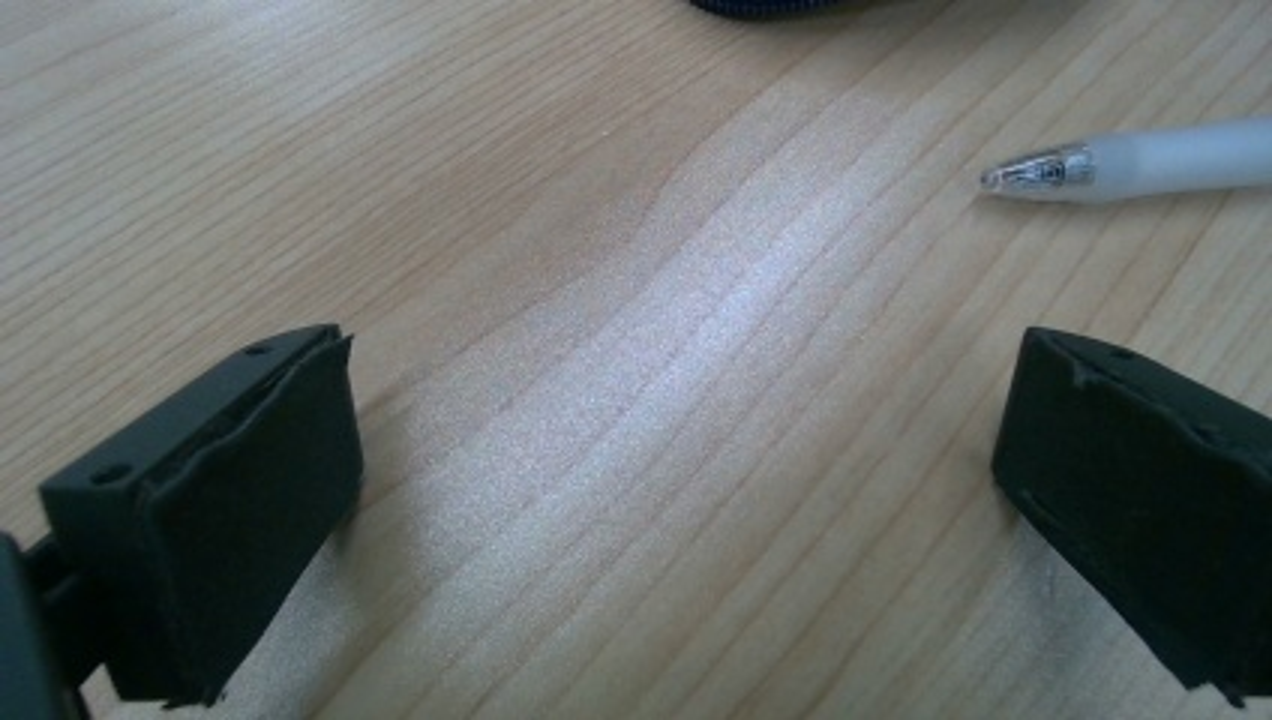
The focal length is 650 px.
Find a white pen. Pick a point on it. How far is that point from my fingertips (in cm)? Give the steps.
Where the fingertips would meet: pixel (691, 403), depth ≈ 11.4 cm
White pen: pixel (1114, 166), depth ≈ 10.8 cm
Forward = object depth − fingertip depth = 10.8 − 11.4 = -0.6 cm
Right of the fingertips ≈ 7.1 cm
Down from the fingertips ≈ -4.0 cm
Distance = √(forward² + right² + down²) = √((-0.6)² + 7.1² + (-4.0)²) = 8.2 cm
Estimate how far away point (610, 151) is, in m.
0.119
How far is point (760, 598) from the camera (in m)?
0.089
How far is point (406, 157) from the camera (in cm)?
11.8
